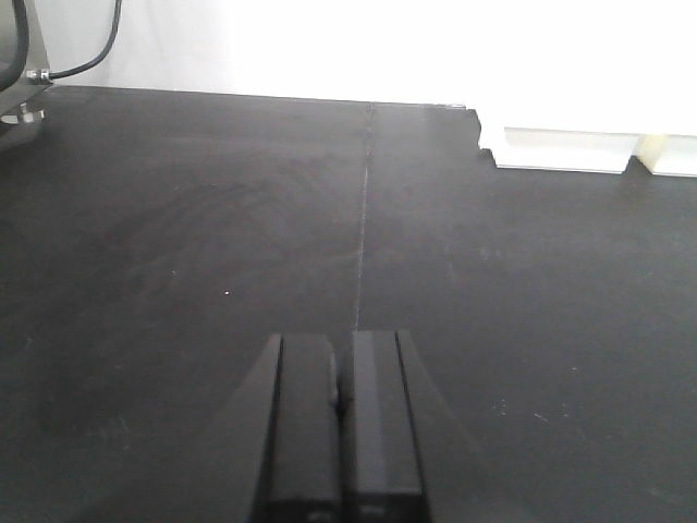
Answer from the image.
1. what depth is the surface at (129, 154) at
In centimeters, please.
58.1 cm.
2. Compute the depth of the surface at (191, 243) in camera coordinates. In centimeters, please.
43.5 cm.
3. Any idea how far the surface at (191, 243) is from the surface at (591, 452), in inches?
12.3 in.
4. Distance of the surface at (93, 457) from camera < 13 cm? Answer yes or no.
No.
